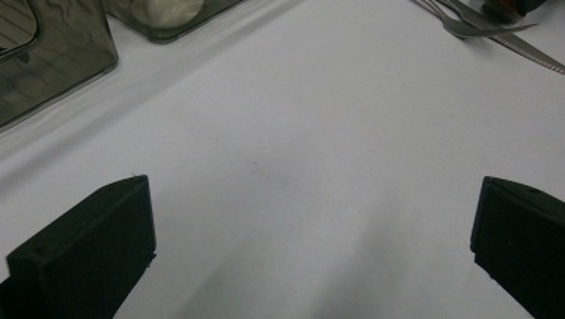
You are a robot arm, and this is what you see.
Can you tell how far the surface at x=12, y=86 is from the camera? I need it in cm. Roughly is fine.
roughly 14 centimetres
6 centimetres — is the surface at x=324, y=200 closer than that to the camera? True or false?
false
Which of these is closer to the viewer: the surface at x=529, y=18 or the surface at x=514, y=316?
the surface at x=514, y=316
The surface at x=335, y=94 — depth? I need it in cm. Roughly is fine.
roughly 19 centimetres
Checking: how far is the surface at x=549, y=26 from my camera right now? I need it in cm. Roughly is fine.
roughly 28 centimetres
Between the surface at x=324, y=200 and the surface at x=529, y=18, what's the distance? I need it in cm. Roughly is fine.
roughly 28 centimetres
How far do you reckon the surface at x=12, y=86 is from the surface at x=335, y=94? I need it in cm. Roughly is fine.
roughly 16 centimetres
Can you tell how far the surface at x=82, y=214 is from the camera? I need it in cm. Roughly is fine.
roughly 7 centimetres
